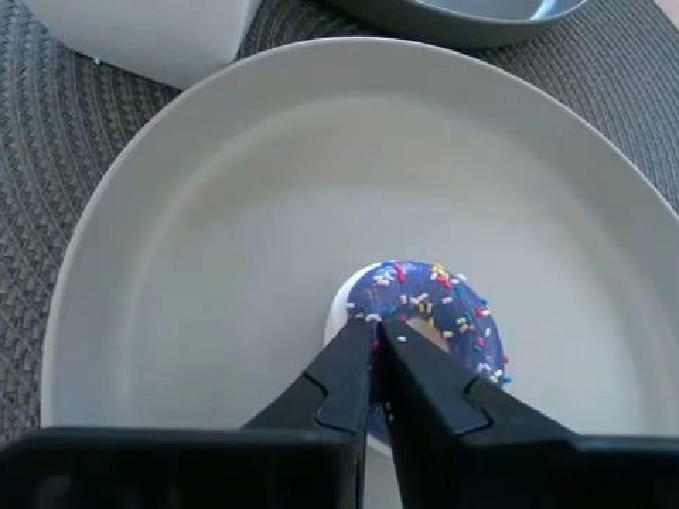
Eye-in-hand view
Measured in 3D, the distance from the point at column 388, row 123 to the point at column 94, row 378 is 5 in.
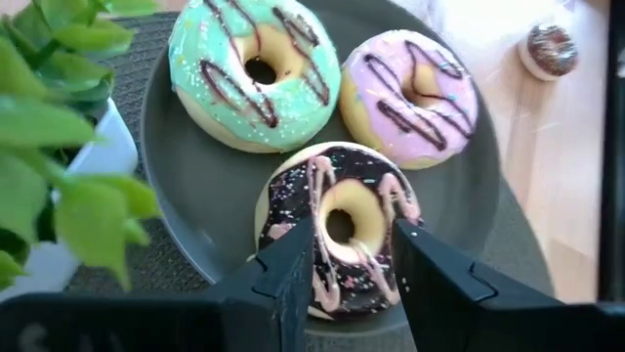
Measured in 3D, the distance from the point at column 425, row 101 to the point at column 571, row 240 is 6 in.
